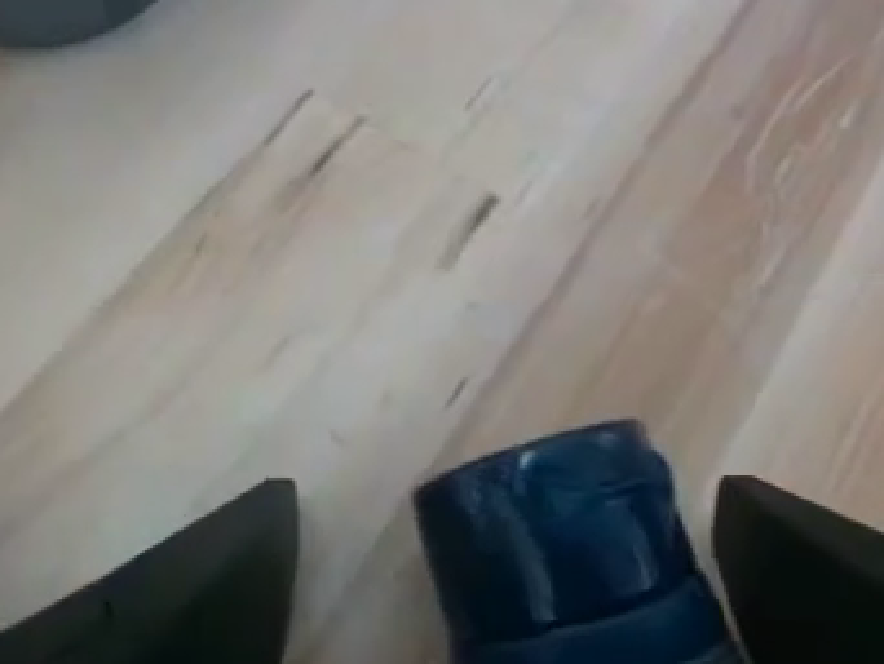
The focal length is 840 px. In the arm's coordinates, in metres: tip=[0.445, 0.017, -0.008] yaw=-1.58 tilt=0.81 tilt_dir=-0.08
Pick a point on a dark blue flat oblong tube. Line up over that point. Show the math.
Dark blue flat oblong tube: pixel (603, 608)
Going straight down, the gripper lands at: (517, 515)
Error right in the image ≈ 0.005 m
Error up in the image ≈ -0.016 m
Image right, in the arm's axes = (cos(yaw), sin(yaw)) = (cos(-1.58), sin(-1.58)) = (-0.009, -1.000)
Image up, in the arm's axes = (-sin(yaw), cos(yaw)) = (1.000, -0.009)
Move = error right × image right + error up × image up = 0.005 × (-0.009, -1.000) + (-0.016) × (1.000, -0.009) = (-0.016, -0.005) m
New position = tip + move = (0.445, 0.017) + (-0.016, -0.005) = (0.429, 0.012) m
Distance to move = √((-0.016)² + (-0.005)²) = 0.017 m
Lined up already (within 0.02 m)? 0.017 < 0.02, so yes
